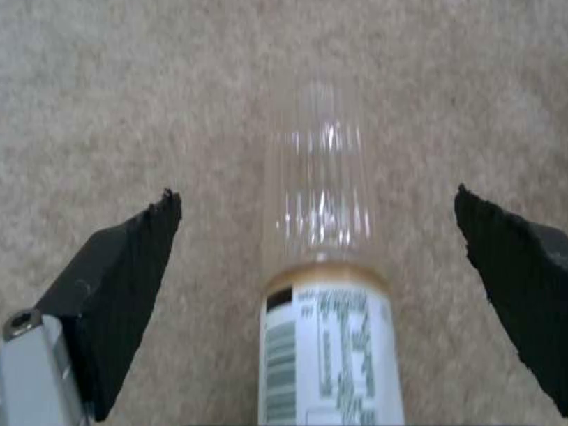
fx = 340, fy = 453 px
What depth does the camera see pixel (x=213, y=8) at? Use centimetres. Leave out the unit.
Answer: 24.7
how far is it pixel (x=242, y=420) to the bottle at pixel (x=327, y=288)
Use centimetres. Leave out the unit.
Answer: 6.1
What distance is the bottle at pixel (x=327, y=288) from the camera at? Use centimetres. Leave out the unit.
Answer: 12.0
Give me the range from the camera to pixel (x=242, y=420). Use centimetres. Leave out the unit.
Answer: 14.4
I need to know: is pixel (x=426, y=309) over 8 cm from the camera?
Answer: Yes.
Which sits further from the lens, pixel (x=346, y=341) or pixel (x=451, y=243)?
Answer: pixel (x=451, y=243)
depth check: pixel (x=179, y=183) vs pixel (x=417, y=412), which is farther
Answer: pixel (x=179, y=183)
